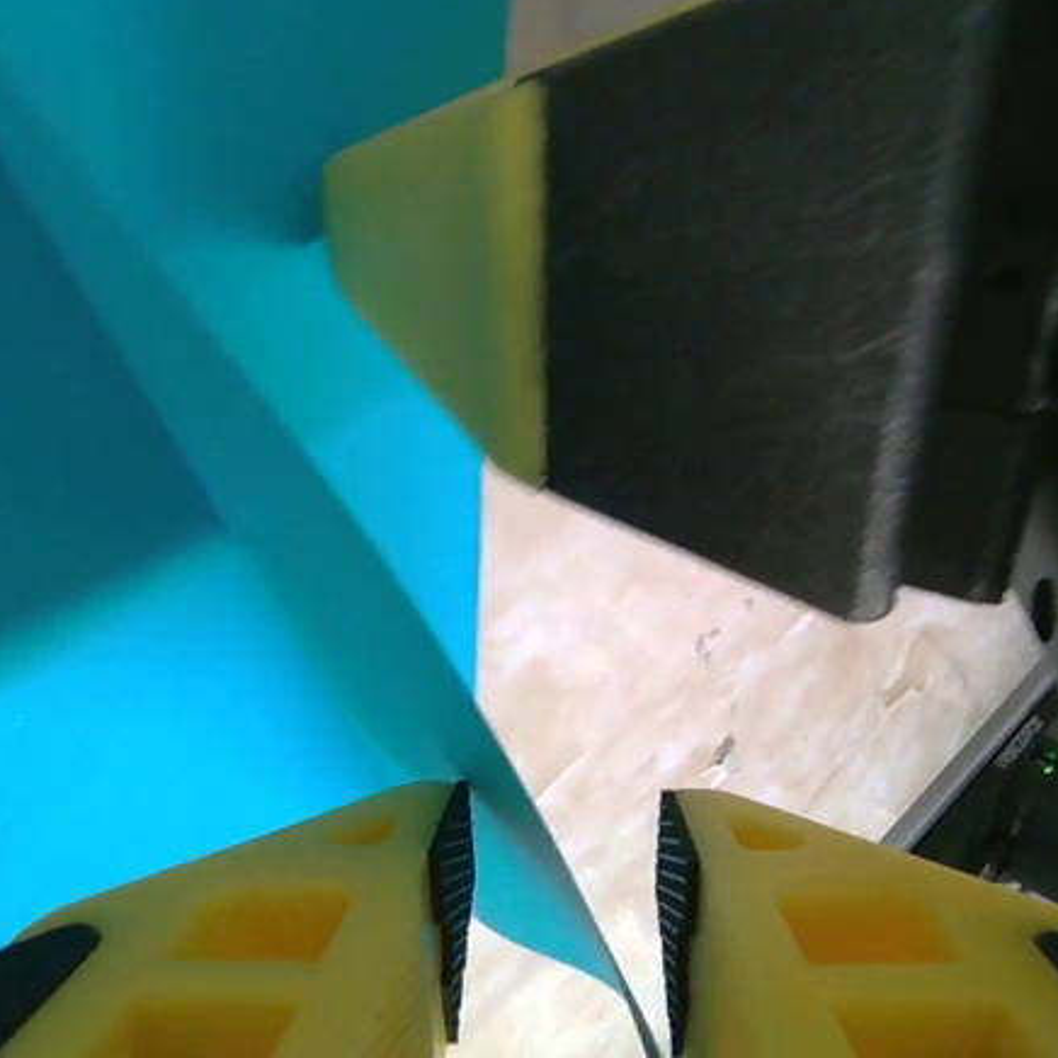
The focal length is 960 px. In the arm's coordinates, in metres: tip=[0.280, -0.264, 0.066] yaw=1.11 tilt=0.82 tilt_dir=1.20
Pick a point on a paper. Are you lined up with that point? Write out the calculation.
Paper: pixel (42, 501)
Spot straight below the gripper: (282, 637)
Offset right in the image ≈ -0.025 m
Offset up in the image ≈ 0.027 m
Image right, in the arm's axes = (cos(yaw), sin(yaw)) = (cos(1.11), sin(1.11)) = (0.445, 0.896)
Image up, in the arm's axes = (-sin(yaw), cos(yaw)) = (-0.896, 0.445)
Move = offset right × image right + offset up × image up = -0.025 × (0.445, 0.896) + 0.027 × (-0.896, 0.445) = (-0.035, -0.010) m
Target = tip + move = (0.280, -0.264) + (-0.035, -0.010) = (0.245, -0.274) m
Length of the move = √((-0.035)² + (-0.010)²) = 0.036 m
Lined up (within 0.02 m)? 0.036 ≥ 0.02, so no
